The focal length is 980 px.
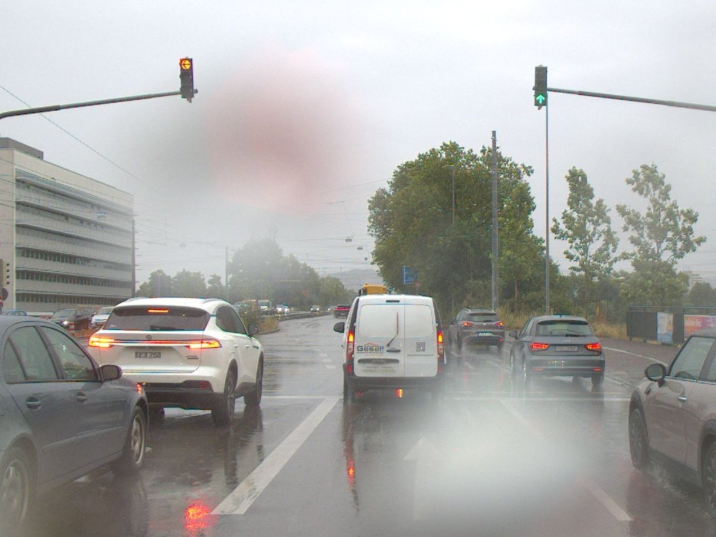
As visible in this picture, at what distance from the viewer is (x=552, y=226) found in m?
48.9

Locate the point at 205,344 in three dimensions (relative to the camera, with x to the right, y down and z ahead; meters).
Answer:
(-1.95, 0.92, 12.72)

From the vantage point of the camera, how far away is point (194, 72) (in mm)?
21491

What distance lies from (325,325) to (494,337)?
778 inches

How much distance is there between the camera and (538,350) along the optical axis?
19.6 metres

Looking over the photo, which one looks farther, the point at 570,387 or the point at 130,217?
the point at 570,387

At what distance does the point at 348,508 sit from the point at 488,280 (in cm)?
6049

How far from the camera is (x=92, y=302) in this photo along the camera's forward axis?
1252 centimetres

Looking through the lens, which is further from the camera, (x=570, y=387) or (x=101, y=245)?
(x=570, y=387)

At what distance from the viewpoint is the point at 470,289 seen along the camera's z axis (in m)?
75.4

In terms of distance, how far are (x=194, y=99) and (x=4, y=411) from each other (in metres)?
16.1

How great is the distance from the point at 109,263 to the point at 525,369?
32.0 feet

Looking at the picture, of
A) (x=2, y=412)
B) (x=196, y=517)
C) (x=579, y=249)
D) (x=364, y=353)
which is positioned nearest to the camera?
(x=2, y=412)

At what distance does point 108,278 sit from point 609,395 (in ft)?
35.3

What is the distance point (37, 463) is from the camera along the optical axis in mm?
6659

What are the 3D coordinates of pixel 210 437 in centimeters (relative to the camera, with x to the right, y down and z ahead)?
(-188, 205, 1262)

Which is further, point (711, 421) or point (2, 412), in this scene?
point (711, 421)

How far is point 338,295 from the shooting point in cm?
1615

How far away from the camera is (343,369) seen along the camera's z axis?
628 inches

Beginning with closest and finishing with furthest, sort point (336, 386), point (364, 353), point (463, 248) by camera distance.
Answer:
point (364, 353)
point (336, 386)
point (463, 248)

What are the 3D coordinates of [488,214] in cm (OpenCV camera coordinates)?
(1066, -426, 7944)

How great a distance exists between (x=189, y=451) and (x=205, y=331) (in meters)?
1.46

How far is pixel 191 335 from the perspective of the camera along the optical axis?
41.6 feet
